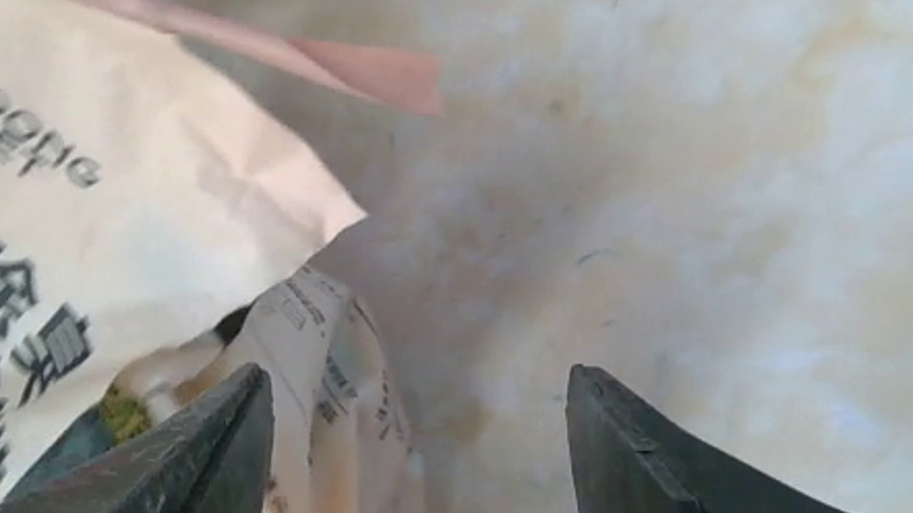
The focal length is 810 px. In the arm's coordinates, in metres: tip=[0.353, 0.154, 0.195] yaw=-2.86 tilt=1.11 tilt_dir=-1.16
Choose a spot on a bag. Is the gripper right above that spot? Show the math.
Bag: pixel (38, 197)
Where the gripper would land: (543, 420)
Offset right in the picture: about -0.102 m
Offset up in the picture: about 0.048 m
Picture right, in the arm's axes = (cos(yaw), sin(yaw)) = (cos(-2.86), sin(-2.86)) = (-0.961, -0.278)
Picture up, in the arm's axes = (-sin(yaw), cos(yaw)) = (0.278, -0.961)
Move = offset right * picture right + offset up * picture up = -0.102 * (-0.961, -0.278) + 0.048 * (0.278, -0.961) = (0.111, -0.018) m
New position = tip + move = (0.353, 0.154) + (0.111, -0.018) = (0.464, 0.136) m
Distance to move = sqrt(0.111^2 + (-0.018)^2) = 0.112 m
Lined up (within 0.02 m)? 0.112 >= 0.02, so no
